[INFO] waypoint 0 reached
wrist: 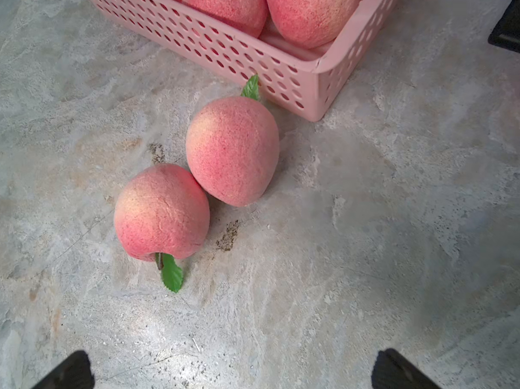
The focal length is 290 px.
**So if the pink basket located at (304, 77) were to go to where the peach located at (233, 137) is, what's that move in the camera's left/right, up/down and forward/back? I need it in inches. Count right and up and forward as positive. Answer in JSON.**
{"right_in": -1.9, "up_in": -1.4, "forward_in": 0.3}

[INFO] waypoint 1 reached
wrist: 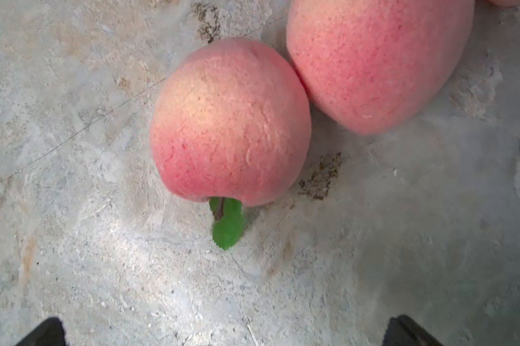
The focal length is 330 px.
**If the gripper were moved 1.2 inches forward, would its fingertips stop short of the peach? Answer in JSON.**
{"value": true}

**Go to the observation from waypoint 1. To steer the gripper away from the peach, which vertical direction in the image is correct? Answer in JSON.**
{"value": "down"}

